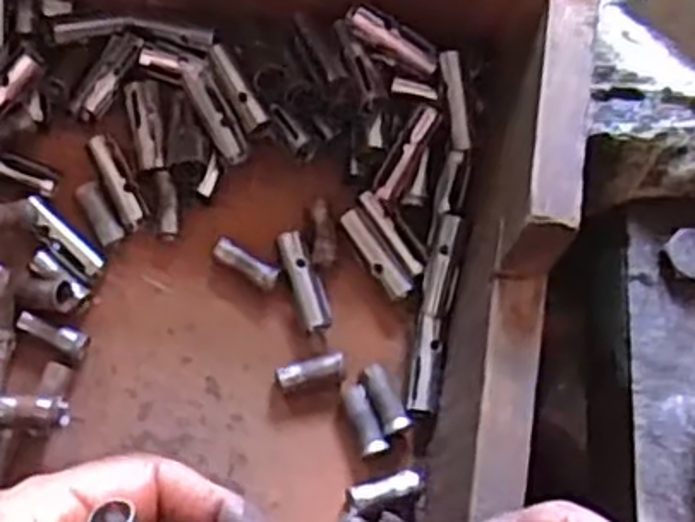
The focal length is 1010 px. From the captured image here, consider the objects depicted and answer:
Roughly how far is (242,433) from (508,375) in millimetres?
96

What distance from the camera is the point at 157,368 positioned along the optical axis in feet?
1.165

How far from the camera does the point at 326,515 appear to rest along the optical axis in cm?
34.8

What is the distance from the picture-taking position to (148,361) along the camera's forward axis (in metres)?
0.355

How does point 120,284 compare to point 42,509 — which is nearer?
point 42,509

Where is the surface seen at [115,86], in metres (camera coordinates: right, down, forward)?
(-0.088, -0.066, 0.374)

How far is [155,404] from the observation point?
0.351 metres

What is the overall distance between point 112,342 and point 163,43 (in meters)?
0.117

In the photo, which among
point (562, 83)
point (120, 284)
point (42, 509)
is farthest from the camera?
point (120, 284)

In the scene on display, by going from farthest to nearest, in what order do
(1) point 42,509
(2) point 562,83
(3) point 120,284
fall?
(3) point 120,284
(2) point 562,83
(1) point 42,509

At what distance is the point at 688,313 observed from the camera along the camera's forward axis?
35.7cm

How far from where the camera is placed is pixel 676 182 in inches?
14.18

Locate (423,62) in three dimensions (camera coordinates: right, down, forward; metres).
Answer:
(0.027, -0.073, 0.375)

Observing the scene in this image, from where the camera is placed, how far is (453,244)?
37.0cm

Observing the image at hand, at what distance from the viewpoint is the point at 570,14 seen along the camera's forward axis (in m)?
0.336

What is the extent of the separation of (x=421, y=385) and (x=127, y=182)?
0.129 m

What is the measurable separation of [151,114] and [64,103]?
34mm

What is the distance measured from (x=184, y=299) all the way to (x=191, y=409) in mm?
41

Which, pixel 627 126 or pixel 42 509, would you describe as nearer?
pixel 42 509

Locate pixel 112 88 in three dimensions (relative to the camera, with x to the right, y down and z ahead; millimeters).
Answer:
(-89, -65, 373)

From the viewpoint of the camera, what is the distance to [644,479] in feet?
1.110

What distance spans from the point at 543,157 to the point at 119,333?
0.158m

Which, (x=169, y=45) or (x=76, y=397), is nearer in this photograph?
(x=76, y=397)
